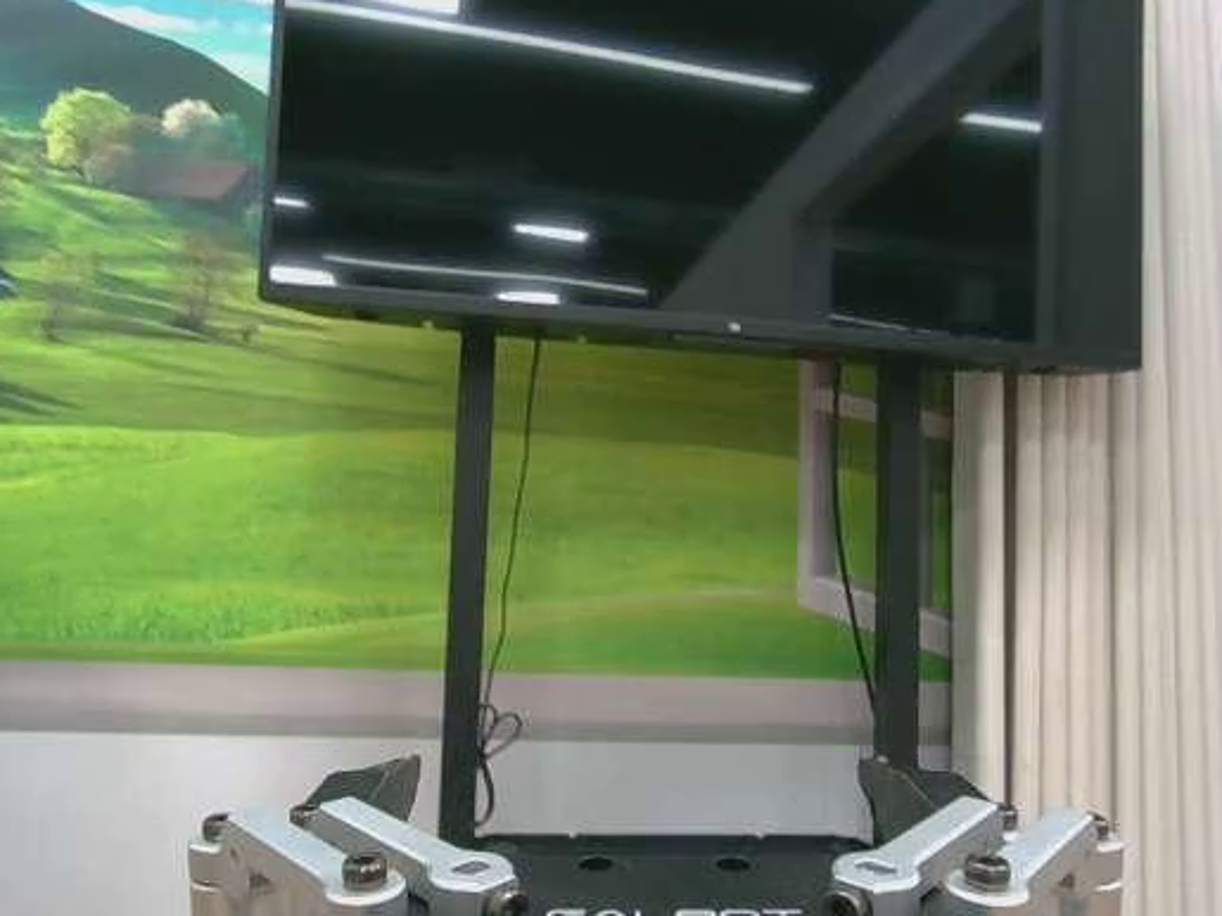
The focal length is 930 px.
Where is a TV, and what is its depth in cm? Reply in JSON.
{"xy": [800, 169], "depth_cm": 98.6}
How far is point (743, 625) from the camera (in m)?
1.195
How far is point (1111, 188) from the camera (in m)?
1.038
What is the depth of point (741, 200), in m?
0.975
